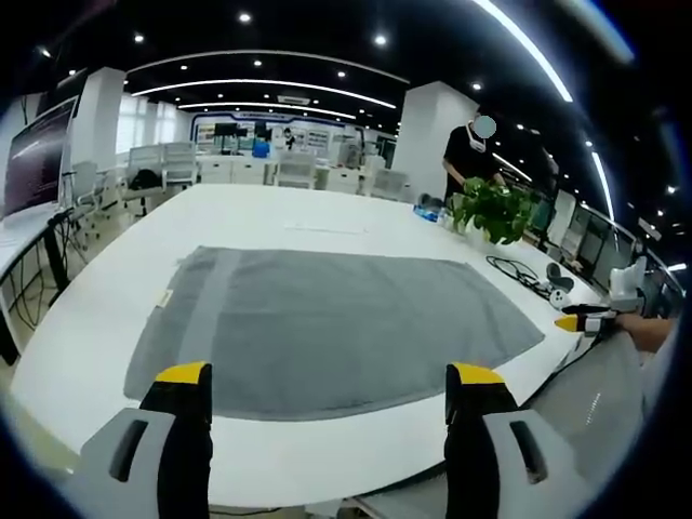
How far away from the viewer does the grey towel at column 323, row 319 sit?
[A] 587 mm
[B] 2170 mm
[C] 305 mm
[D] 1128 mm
[C]
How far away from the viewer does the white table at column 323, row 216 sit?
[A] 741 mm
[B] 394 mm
[A]
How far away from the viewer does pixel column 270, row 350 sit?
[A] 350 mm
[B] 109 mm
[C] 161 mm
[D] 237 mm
[D]
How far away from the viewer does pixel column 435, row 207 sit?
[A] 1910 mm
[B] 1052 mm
[B]
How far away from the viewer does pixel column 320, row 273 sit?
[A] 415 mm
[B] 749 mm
[A]
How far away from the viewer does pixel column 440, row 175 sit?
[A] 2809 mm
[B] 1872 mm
[A]
